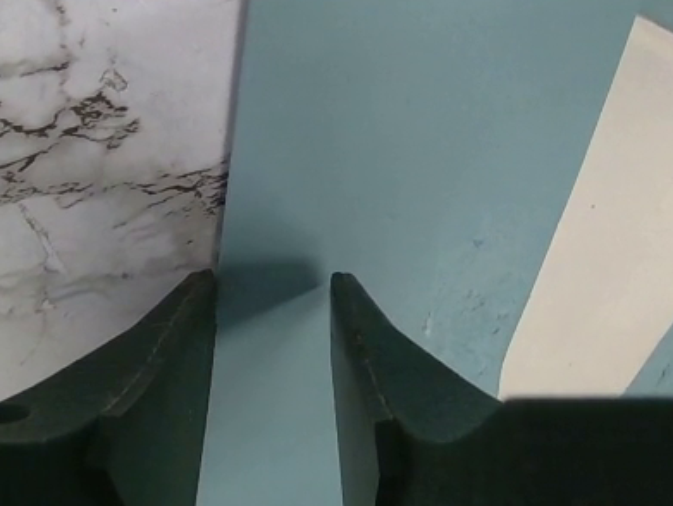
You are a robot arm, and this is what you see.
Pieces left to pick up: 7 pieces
Can you tell how far pixel <642, 116> is from the camera? (in m) Digits only.
0.174

Identify whichever of pixel <470, 308> and pixel <265, 0> lies farther from the camera.
pixel <470, 308>

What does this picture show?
It shows an open dark gripper above a blue-grey surface, with a marble-patterned area on one side and a flat cream piece on the other.

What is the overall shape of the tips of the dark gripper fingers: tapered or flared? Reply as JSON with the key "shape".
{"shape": "tapered"}

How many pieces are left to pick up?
There are 7 pieces left to pick up.

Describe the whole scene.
Two dark gripper fingers reach in from the bottom of the view, held apart over a flat blue-grey surface. A white marble-patterned surface with dark veins lies on the left, and a flat cream-coloured piece lies at an angle on the right. Nothing is held between the fingers.

Which of the spot near <434, 92> and the cream strip near <658, 212> is at the front, depth-wise?
spot near <434, 92>

